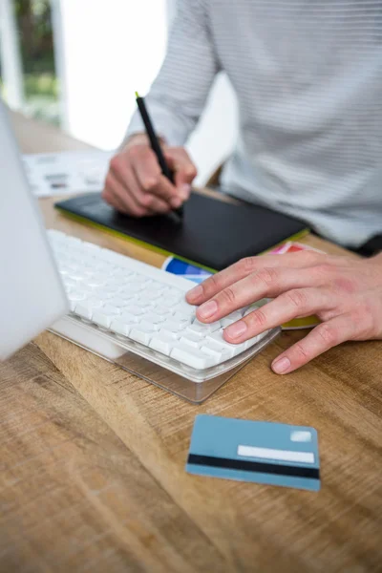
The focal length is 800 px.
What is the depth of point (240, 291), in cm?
57.9
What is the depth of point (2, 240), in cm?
46.9
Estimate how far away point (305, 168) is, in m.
0.930
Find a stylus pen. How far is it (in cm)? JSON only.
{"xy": [156, 145], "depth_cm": 80.5}
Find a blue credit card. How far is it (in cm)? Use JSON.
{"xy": [255, 452], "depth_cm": 50.2}
